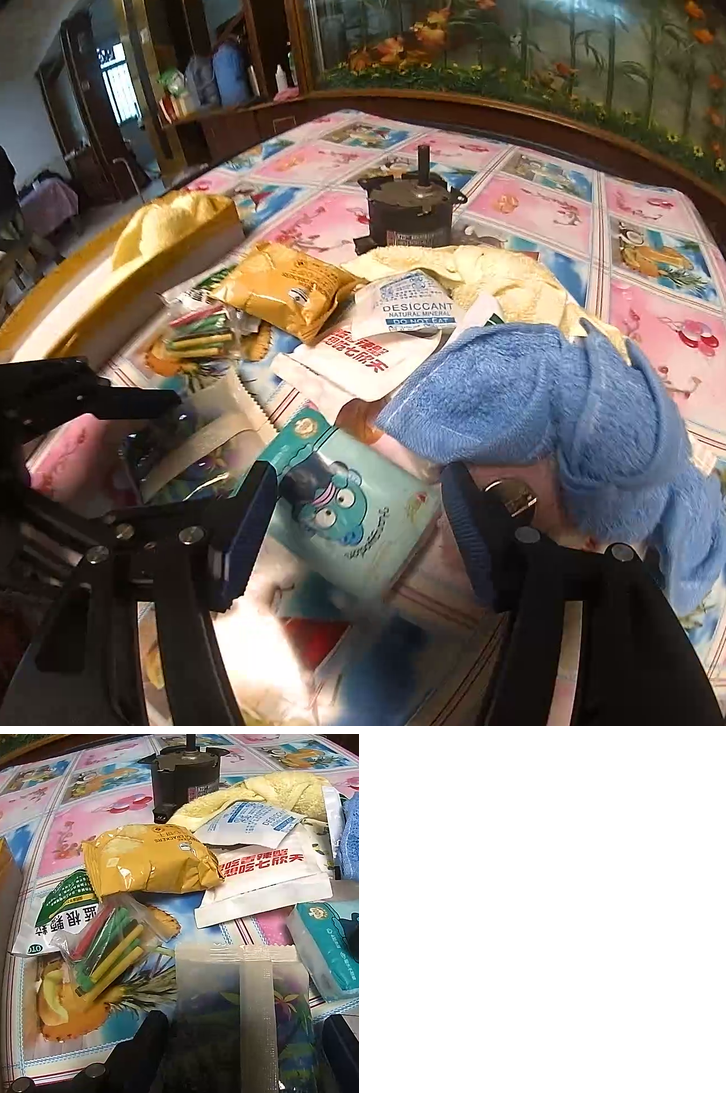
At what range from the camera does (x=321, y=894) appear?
131 mm

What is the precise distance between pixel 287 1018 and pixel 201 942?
65 millimetres

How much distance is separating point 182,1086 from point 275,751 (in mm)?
476

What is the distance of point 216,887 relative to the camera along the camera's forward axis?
0.548 ft

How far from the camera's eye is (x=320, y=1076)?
9.2cm

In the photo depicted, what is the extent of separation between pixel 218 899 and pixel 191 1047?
0.290ft

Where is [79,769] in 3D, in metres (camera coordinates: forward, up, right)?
(0.400, 0.243, -0.180)

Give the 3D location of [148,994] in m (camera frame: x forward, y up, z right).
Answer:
(0.134, -0.040, -0.016)

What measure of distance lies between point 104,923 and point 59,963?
45 mm

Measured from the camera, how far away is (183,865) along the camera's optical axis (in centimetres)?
15.3

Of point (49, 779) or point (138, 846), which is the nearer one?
point (138, 846)

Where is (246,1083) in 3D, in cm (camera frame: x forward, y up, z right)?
(8.9, -6.5, 2.3)

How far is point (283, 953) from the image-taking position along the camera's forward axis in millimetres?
127

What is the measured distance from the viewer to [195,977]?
0.126 meters

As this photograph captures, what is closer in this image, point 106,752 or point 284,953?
point 284,953

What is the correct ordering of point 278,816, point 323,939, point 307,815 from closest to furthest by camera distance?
point 323,939, point 278,816, point 307,815

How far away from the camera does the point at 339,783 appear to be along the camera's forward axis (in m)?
0.297

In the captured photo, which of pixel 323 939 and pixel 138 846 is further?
pixel 138 846

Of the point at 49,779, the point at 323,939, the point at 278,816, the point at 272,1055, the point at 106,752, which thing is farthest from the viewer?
the point at 106,752

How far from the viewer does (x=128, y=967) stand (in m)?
0.146

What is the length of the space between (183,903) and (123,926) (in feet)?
0.153

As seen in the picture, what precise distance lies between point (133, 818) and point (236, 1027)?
0.696 ft

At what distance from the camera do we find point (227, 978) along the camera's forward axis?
121mm
